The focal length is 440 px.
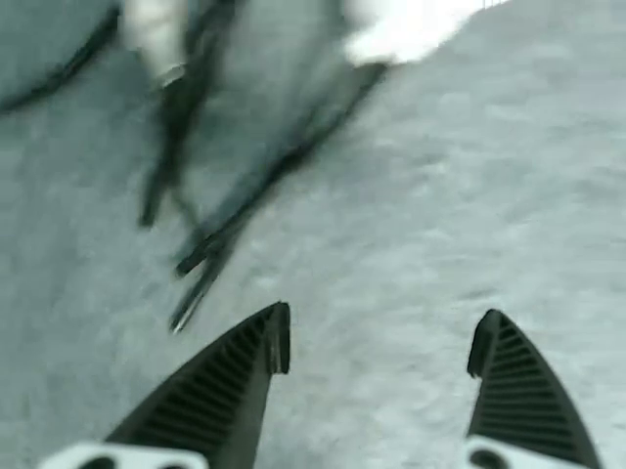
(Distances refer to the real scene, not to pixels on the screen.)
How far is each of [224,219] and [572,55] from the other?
0.146 m

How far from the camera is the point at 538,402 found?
8.6 centimetres

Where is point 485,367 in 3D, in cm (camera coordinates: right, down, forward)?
(3.6, 3.0, 9.8)

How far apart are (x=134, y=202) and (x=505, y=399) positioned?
0.497 feet

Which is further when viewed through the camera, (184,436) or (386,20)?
(386,20)

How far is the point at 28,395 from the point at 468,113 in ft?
0.738

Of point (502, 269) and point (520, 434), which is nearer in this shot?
point (520, 434)

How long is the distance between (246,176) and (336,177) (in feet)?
0.117

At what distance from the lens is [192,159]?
17.3cm

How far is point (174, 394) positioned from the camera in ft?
0.288

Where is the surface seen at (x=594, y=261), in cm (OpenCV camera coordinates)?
(10.9, 1.1, 17.9)

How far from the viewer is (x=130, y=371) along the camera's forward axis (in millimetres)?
196

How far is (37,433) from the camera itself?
0.668 feet

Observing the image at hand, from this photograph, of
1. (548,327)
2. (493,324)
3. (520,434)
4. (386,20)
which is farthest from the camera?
(548,327)

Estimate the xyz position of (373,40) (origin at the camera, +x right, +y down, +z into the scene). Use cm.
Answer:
(1.8, -7.1, 16.3)

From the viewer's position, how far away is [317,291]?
0.185 m

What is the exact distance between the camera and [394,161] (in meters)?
0.172

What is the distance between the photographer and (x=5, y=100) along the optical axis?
6.72 inches

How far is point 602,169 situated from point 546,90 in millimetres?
38

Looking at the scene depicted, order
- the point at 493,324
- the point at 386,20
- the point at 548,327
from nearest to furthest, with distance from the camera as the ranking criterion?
the point at 493,324, the point at 386,20, the point at 548,327

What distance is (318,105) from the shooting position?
16.8 centimetres

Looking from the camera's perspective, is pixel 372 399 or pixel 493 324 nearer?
pixel 493 324

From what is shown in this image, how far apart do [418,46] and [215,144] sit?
84mm
